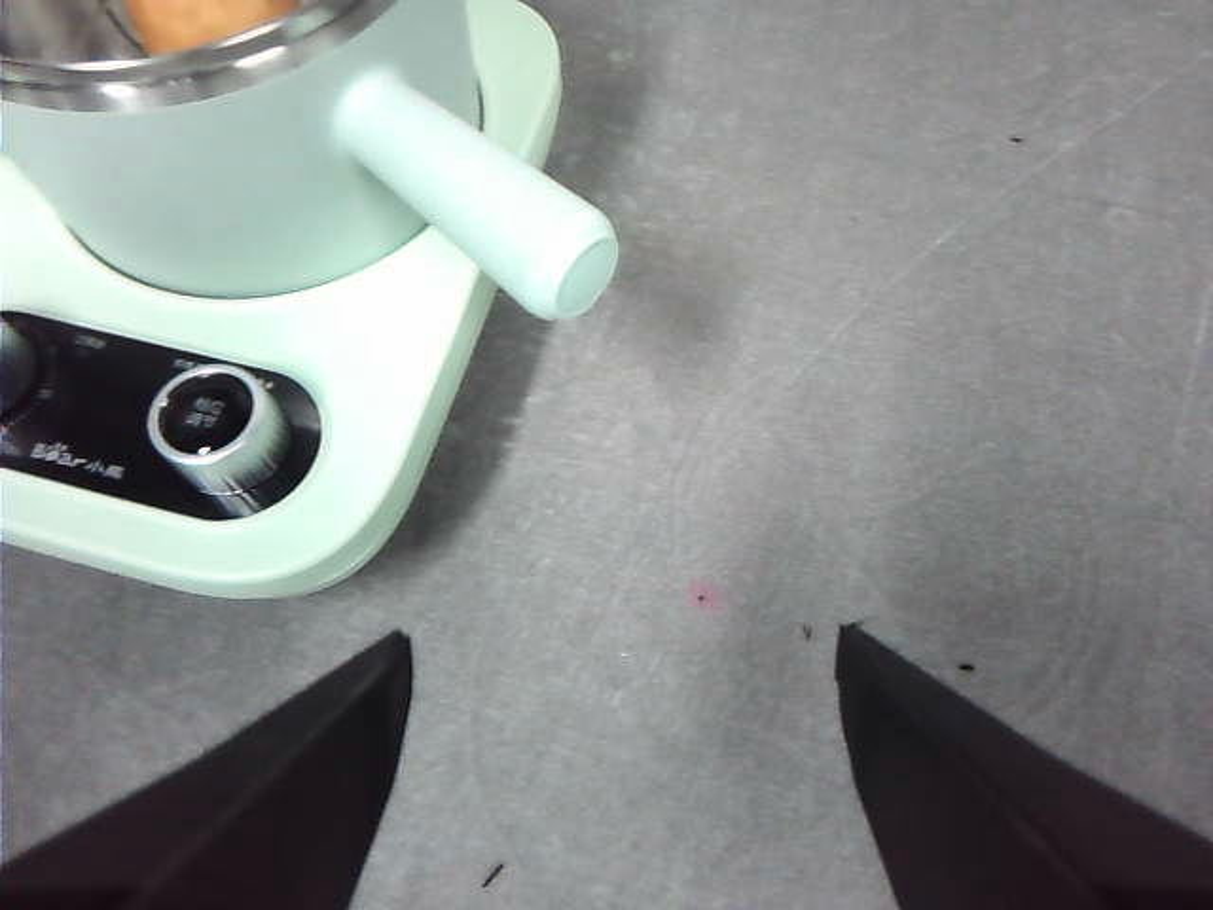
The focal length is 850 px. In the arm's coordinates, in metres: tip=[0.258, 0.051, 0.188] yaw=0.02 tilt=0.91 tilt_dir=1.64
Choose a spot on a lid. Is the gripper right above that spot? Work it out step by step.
Lid: at (72, 46)
Going straight down, the gripper lands at: (650, 823)
Gap right in the picture ≈ -0.182 m
Gap up in the picture ≈ 0.218 m
Picture right, in the arm's axes = (cos(yaw), sin(yaw)) = (cos(0.02), sin(0.02)) = (1.000, 0.020)
Picture up, in the arm's axes = (-sin(yaw), cos(yaw)) = (-0.020, 1.000)
Move = gap right * picture right + gap up * picture up = -0.182 * (1.000, 0.020) + 0.218 * (-0.020, 1.000) = (-0.186, 0.214) m
Target = tip + move = (0.258, 0.051) + (-0.186, 0.214) = (0.072, 0.265) m
Distance to move = sqrt((-0.186)^2 + 0.214^2) = 0.284 m
Lined up (within 0.02 m)? 0.284 >= 0.02, so no
